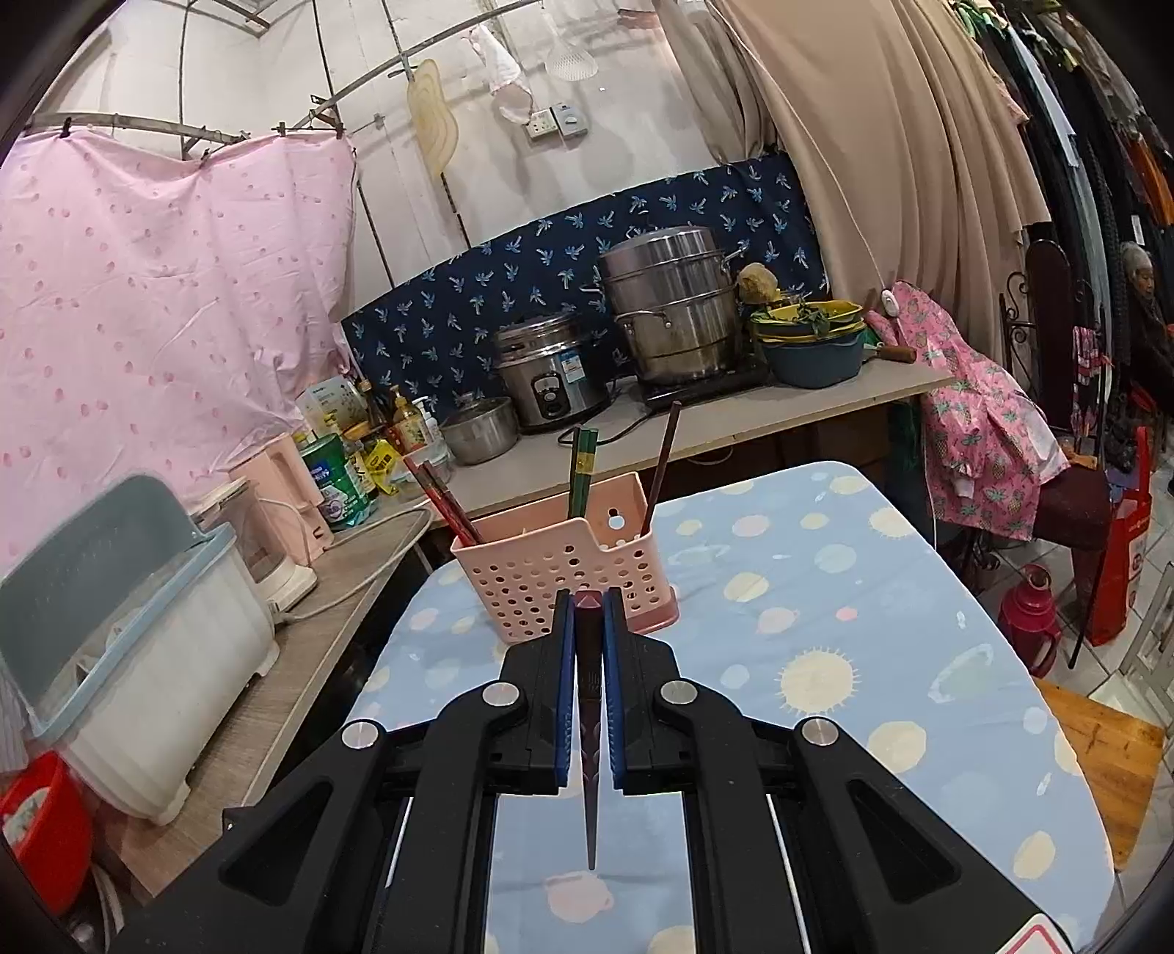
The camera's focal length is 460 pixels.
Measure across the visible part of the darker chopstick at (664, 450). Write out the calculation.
Physical span ≈ 12.5 cm
Edges: (644, 535), (677, 401)
Span in the image = √((677 - 644)² + (535 - 401)²) = 138 px
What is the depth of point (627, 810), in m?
0.271
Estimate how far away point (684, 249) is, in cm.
79.2
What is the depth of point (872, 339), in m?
0.949
